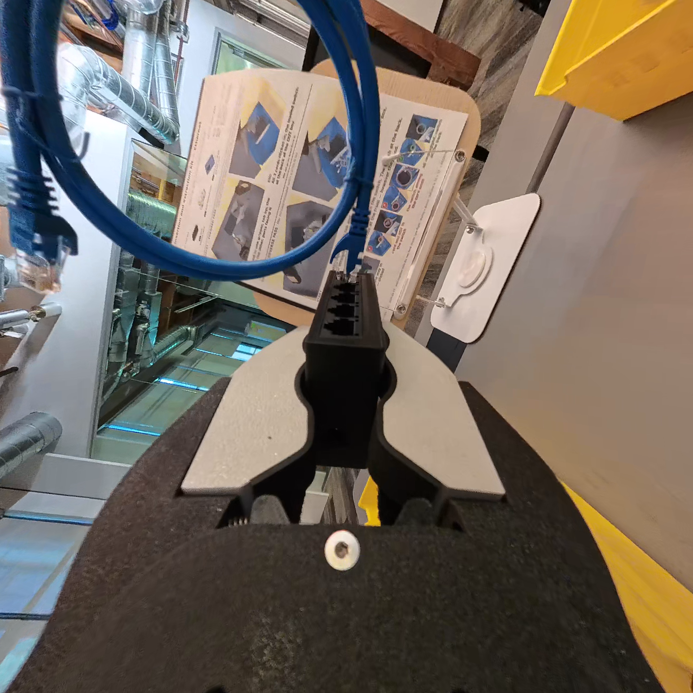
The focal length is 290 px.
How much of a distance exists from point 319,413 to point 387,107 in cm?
42.0

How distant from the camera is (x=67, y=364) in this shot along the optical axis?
253.3cm

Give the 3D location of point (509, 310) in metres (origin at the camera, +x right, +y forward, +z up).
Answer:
(0.222, 0.396, 0.049)

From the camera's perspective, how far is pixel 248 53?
10.672 ft

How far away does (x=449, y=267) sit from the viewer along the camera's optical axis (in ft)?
1.857

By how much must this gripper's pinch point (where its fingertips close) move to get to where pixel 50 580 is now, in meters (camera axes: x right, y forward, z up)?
(-2.219, 2.038, -1.765)

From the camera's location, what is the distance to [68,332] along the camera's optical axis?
2.465m

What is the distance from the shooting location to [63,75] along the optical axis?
1.845 m

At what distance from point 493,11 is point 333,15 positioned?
12.109 ft

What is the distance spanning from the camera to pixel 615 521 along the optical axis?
0.752 feet

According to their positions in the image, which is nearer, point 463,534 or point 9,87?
point 463,534

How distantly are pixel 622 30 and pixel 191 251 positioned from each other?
595mm

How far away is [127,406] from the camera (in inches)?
166.00

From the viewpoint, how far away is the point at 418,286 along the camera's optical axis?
39.5cm

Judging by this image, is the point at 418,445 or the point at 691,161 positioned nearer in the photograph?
the point at 418,445

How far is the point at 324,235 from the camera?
0.419 feet

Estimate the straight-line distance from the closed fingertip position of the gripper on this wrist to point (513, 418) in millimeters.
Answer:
296

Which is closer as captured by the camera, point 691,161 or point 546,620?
point 546,620

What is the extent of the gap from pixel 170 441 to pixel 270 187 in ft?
1.386

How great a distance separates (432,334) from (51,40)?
55.3 cm

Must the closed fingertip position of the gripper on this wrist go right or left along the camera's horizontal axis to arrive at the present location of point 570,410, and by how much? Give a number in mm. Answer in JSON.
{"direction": "right", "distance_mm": 220}

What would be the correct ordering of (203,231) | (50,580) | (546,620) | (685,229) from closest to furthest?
(546,620) < (685,229) < (203,231) < (50,580)

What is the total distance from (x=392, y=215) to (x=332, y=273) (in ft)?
0.938

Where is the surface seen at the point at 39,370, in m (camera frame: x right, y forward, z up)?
(-2.652, 2.512, -0.204)

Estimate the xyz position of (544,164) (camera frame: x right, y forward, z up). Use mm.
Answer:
(277, 406, 254)

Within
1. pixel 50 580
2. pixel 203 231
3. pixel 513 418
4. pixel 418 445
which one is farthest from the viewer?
pixel 50 580

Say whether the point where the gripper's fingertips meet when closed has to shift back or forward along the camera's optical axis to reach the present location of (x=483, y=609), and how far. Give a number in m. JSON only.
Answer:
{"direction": "back", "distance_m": 0.101}
